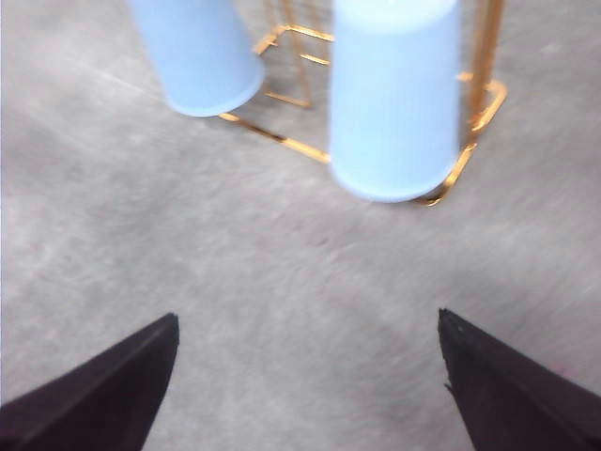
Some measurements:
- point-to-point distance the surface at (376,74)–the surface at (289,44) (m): 0.246
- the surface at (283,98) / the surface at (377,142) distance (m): 0.173
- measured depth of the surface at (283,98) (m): 0.382
